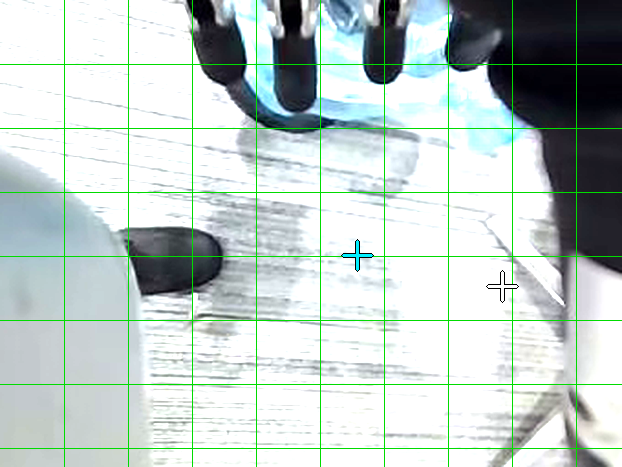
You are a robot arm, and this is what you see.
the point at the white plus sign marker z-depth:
64.2 cm
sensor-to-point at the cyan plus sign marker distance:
59.4 cm
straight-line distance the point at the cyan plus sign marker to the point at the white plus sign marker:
18.6 cm
